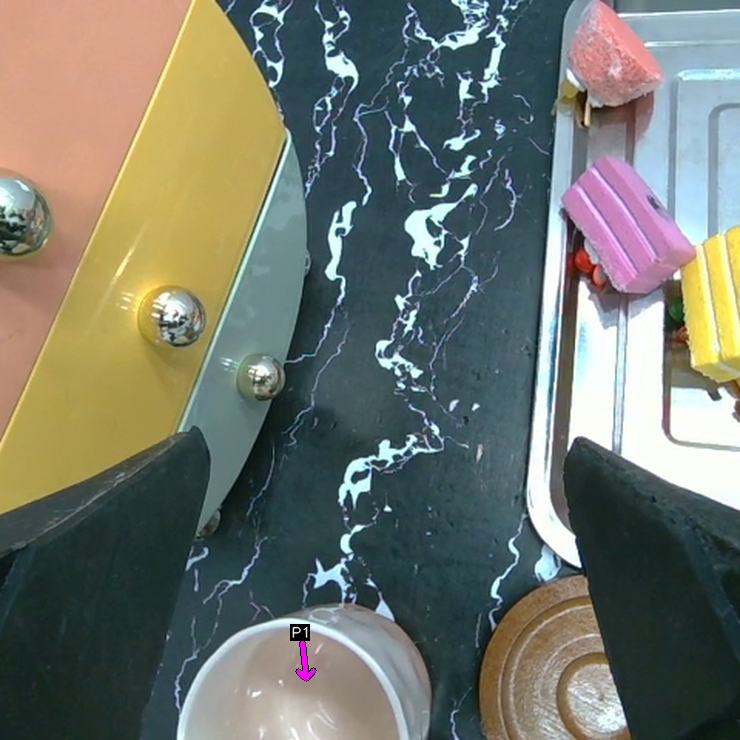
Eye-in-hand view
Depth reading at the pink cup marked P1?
294 mm
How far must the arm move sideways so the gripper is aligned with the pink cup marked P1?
Left: 39 mm
